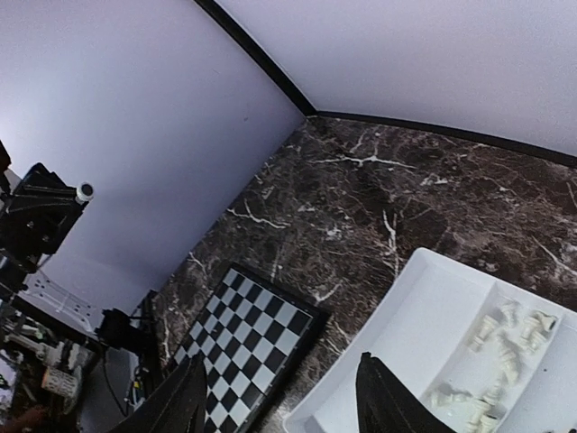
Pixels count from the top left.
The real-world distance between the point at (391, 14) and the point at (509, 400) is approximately 19.1 inches.
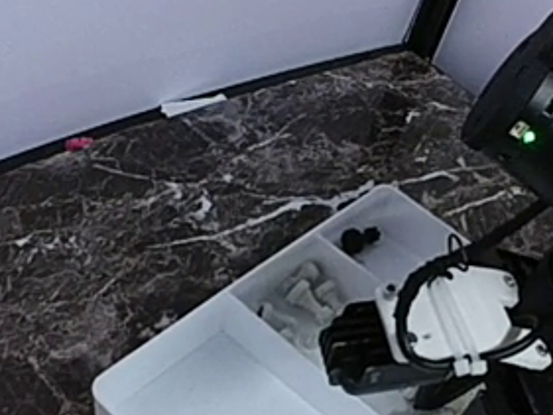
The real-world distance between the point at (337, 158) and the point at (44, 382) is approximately 11.9 inches.
